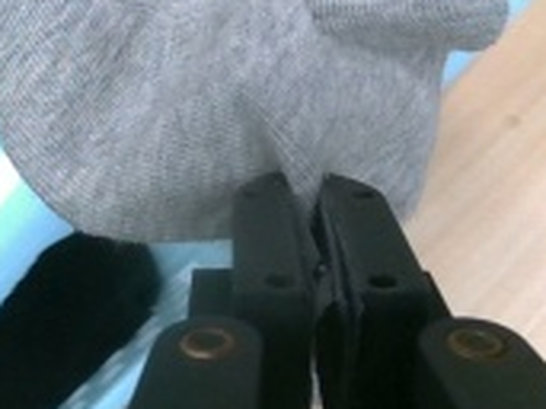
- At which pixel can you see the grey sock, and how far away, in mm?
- [231, 46], 108 mm
